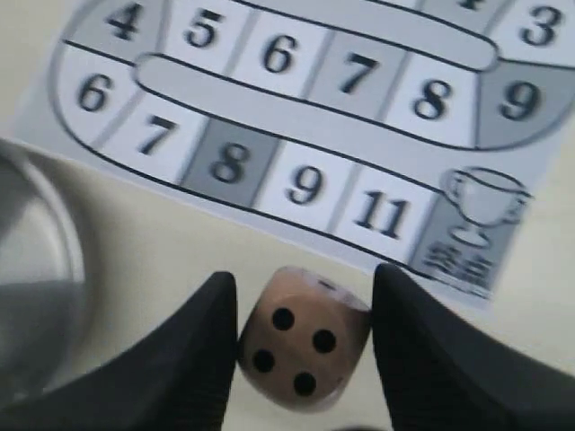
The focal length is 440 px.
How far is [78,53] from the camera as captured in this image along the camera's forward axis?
265mm

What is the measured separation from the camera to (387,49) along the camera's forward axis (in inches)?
9.93

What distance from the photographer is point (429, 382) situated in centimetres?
6.3

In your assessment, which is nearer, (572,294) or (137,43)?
(572,294)

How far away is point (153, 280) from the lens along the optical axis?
25.3 cm

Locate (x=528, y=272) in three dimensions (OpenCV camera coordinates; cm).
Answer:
(13.0, 4.0, 24.0)

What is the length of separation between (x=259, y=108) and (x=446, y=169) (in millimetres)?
111

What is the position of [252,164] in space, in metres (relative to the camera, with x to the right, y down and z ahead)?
(-0.019, -0.019, 0.253)

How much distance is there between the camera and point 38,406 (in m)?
0.06

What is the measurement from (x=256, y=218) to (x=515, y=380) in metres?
0.19

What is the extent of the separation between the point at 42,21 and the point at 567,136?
30.8 centimetres

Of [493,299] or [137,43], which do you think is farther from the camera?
[137,43]

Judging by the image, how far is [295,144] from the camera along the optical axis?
252 mm

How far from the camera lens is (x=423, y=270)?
243 mm

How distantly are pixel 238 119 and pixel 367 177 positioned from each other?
0.08 m

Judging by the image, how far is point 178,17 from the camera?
0.26 metres

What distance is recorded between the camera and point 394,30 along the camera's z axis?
25.3 centimetres

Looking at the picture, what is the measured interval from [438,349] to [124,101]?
23.6 centimetres

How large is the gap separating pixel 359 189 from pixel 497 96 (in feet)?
0.30

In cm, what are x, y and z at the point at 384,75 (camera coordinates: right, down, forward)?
(5.5, -7.0, 25.1)
